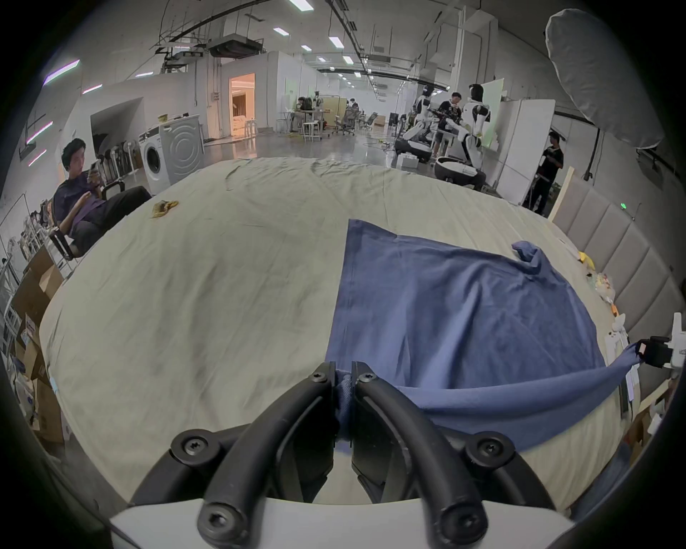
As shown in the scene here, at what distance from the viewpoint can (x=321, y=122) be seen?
456.4cm

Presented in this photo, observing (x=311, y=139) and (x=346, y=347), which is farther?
(x=311, y=139)

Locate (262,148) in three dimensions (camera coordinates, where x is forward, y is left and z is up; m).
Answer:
(3.610, 1.743, 2.722)

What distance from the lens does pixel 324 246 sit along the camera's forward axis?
35.6 cm

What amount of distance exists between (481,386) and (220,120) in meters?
8.131

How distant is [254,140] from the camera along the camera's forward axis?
14.331ft

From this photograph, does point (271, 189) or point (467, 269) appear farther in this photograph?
point (271, 189)

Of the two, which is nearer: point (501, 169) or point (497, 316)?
point (497, 316)

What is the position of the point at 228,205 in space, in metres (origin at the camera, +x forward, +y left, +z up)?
(0.461, 0.303, 0.185)

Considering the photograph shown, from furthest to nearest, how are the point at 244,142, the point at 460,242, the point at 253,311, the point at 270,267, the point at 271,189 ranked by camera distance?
the point at 244,142 → the point at 271,189 → the point at 460,242 → the point at 270,267 → the point at 253,311

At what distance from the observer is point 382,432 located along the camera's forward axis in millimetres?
60

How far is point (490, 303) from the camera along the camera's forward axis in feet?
0.954

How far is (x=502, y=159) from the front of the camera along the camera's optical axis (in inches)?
91.79

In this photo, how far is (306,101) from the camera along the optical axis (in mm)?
4336

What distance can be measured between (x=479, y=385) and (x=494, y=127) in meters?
4.073

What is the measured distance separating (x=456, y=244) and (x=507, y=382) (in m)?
0.312

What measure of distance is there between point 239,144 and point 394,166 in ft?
13.544

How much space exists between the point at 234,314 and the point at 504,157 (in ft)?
13.022

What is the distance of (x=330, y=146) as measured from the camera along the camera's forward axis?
149.07 inches

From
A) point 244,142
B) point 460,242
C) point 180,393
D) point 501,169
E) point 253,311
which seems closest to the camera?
point 180,393

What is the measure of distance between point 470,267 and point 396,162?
10.951 feet

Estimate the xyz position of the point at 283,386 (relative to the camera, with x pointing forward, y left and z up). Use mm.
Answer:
(185, 61, -115)

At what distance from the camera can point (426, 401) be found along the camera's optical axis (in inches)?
4.58
